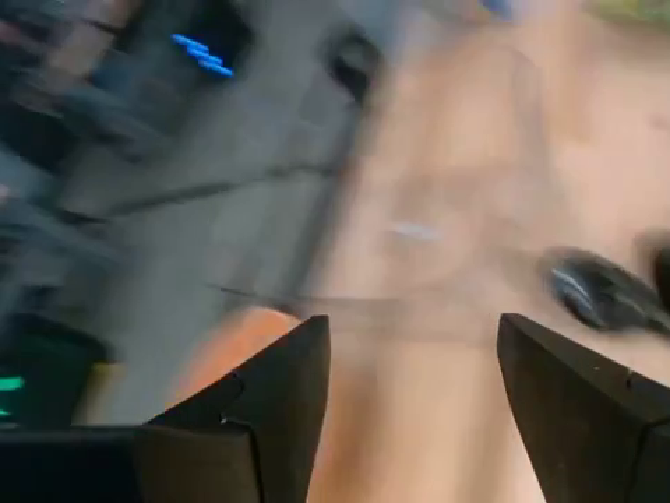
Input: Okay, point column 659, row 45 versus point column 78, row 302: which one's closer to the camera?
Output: Point column 659, row 45.
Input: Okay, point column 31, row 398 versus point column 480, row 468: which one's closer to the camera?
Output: Point column 480, row 468.
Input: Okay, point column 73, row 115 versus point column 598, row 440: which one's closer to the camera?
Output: Point column 598, row 440.
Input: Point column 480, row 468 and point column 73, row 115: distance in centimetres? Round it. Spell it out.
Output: Three hundred seventy-three centimetres.
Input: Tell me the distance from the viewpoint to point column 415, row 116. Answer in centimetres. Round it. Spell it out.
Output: Forty-eight centimetres.
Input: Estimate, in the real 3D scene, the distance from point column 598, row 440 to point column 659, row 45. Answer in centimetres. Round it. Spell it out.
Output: Thirty-nine centimetres.
